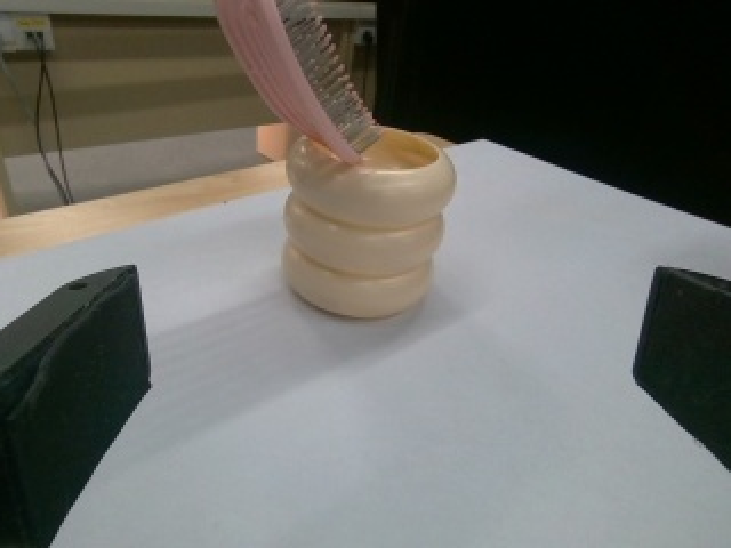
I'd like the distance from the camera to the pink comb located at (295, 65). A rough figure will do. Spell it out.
Two hundred thirteen millimetres
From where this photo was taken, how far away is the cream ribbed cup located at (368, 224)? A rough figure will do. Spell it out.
Two hundred seventy-seven millimetres
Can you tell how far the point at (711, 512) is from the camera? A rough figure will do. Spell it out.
Two hundred thirty-seven millimetres
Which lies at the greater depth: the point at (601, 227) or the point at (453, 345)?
The point at (601, 227)
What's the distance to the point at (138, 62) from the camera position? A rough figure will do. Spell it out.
One thousand three hundred eighty-seven millimetres
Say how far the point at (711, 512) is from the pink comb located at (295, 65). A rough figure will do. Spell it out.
Two hundred seventy-seven millimetres
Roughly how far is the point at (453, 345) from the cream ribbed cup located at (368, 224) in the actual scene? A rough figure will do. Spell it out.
Ninety-six millimetres
